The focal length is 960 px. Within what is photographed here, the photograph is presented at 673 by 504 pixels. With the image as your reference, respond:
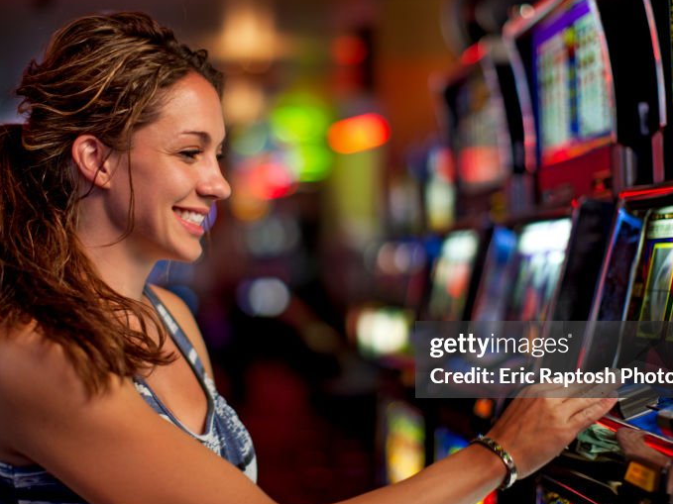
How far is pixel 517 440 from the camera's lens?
1.40 meters

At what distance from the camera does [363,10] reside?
6.58m

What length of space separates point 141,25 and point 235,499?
2.55 feet

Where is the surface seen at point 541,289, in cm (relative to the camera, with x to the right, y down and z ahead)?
(53, 10, 250)

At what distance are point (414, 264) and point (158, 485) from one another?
3126mm

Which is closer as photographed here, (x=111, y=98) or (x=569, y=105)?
(x=111, y=98)

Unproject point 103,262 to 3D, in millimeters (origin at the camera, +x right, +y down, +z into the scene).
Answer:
(-377, 18, 1540)

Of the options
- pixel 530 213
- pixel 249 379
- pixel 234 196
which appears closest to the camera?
pixel 530 213

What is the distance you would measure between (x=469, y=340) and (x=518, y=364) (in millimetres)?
584

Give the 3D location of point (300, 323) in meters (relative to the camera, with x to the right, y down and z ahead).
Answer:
(-0.37, 0.75, 9.99)

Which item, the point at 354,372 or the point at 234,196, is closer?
the point at 354,372

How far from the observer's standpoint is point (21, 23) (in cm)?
666

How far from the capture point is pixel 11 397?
1.29 meters

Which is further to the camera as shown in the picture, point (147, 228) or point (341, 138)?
point (341, 138)

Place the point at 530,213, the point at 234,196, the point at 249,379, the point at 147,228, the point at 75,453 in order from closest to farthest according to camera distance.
the point at 75,453, the point at 147,228, the point at 530,213, the point at 249,379, the point at 234,196

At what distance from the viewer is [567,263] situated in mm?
2027

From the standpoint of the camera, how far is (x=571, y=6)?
2.46m

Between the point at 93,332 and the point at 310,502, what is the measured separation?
3.85 meters

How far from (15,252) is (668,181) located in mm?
1106

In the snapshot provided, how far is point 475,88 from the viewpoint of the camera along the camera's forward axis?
3504 mm

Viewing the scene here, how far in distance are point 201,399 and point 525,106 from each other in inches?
64.5

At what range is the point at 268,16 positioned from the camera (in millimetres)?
6888

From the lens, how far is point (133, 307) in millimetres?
1476
